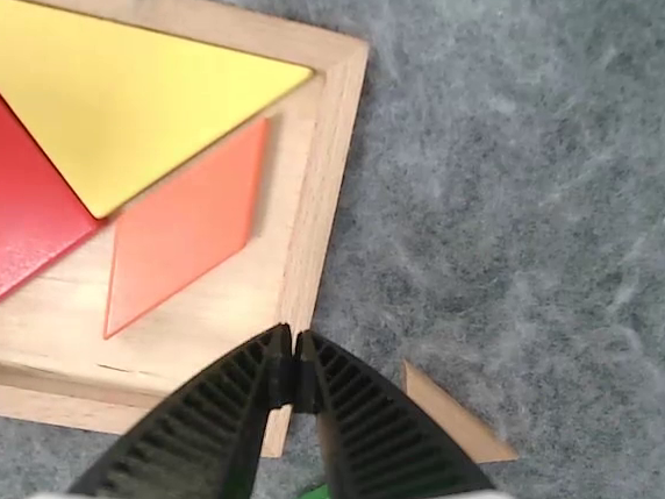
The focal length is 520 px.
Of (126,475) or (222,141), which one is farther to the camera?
(222,141)

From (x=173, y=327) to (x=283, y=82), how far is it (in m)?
0.078

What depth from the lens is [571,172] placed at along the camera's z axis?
15.8 centimetres

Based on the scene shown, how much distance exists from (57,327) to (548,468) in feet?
0.533

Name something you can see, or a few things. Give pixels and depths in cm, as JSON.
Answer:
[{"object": "tan triangle", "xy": [456, 422], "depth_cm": 16.3}]

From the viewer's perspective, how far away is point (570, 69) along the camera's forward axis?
15.3 cm

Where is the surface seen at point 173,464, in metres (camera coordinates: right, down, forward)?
(-0.026, 0.035, 0.084)

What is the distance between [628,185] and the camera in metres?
0.160

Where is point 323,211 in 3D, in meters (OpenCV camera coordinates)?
(-0.003, -0.011, 0.151)

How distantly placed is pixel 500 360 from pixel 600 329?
3.3cm

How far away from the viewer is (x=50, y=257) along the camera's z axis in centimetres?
14.6

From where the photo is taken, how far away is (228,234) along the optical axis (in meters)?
0.149

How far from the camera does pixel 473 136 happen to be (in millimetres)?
154

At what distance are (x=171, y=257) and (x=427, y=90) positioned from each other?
0.286 feet

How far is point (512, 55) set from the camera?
0.151 metres

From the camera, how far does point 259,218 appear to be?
0.503 feet

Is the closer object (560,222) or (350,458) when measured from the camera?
(350,458)
